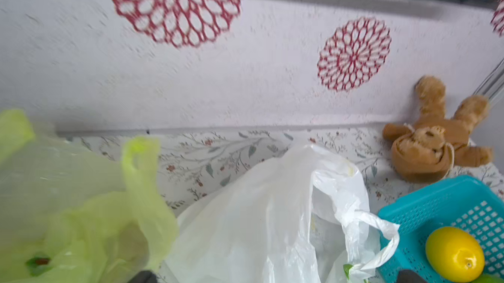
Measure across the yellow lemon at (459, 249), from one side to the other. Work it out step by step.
Real span ≈ 7.8 cm
Edges: (437, 272), (472, 237)
Span in the image = √((472 - 437)² + (272 - 237)²) = 49 px
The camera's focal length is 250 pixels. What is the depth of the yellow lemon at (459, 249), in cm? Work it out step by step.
Distance = focal length · real span / span in the image = 250 · 7.8 / 49 = 39.8 cm
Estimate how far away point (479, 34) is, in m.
0.576
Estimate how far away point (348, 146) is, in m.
0.592
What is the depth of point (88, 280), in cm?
25.9
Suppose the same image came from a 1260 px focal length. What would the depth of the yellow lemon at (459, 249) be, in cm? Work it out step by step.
Distance = focal length · real span / span in the image = 1260 · 7.8 / 49 = 200.6 cm
